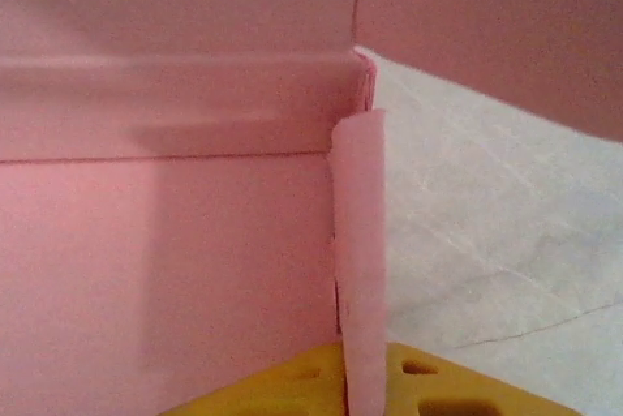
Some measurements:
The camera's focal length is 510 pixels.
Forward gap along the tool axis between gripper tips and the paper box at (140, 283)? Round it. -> roughly 0.02 metres
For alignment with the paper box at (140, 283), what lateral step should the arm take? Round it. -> left 0.05 metres
